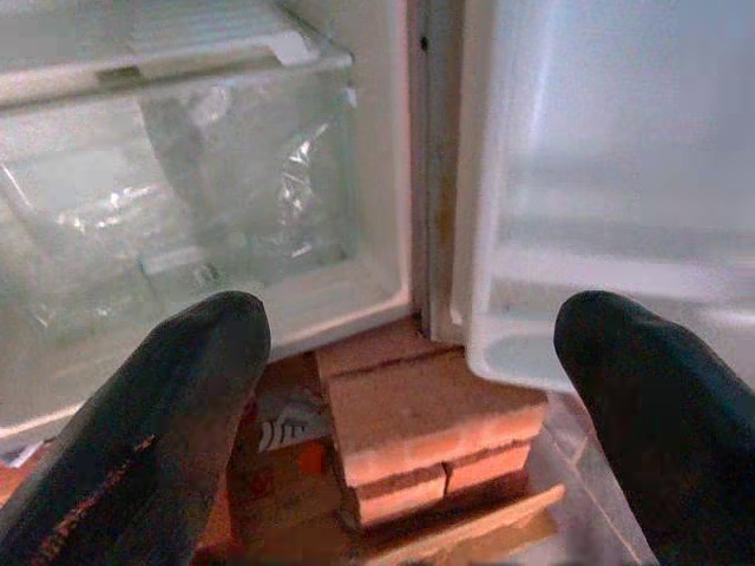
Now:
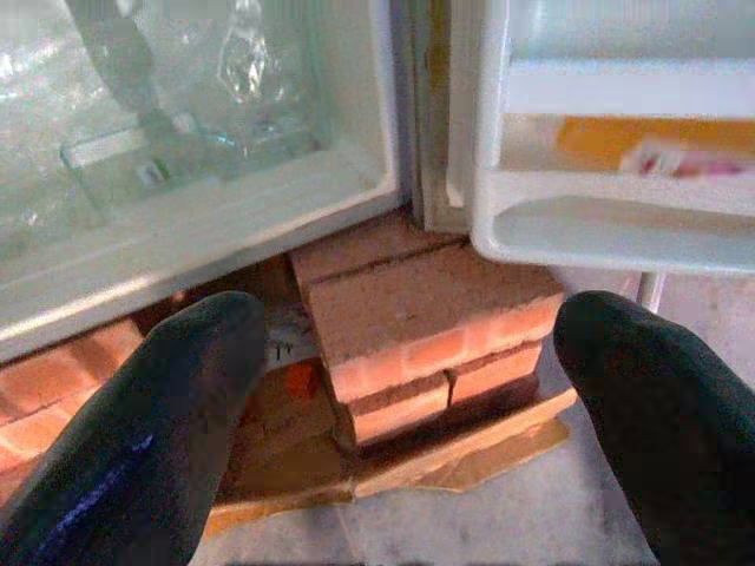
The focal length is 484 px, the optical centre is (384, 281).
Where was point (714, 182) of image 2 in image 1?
hidden
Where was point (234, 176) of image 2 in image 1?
[272, 281]
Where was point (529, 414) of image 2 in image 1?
[519, 506]
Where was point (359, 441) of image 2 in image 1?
[363, 522]
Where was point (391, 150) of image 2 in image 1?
[405, 271]
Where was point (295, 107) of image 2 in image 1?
[328, 227]
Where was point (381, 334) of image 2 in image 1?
[389, 429]
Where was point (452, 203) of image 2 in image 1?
[454, 321]
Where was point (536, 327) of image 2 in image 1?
[524, 429]
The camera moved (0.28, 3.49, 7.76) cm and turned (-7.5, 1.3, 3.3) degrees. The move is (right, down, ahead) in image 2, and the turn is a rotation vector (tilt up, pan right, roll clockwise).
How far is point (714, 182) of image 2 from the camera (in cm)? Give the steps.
Same point in image 1: hidden, so can't triangulate
Depth ≈ 24.1 cm
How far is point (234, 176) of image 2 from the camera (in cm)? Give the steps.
Same point in image 1: (272, 281)
Lens distortion: small
Corrected for the turn = (272, 281) rotated by (7.5, -1.3, -3.3) degrees = (258, 224)
Parallax in y = 224 − 176 = 48 px
Pixels from centre = 224 − 281 = -57 px
Depth = (focal length × move down − pixels from centre × move ahead) / parallax = (484 × 3.49 − (-57) × 7.76) / 48 = (1689.16 − (-442.32)) / 48 = 2131.48 / 48 = 44.4 cm
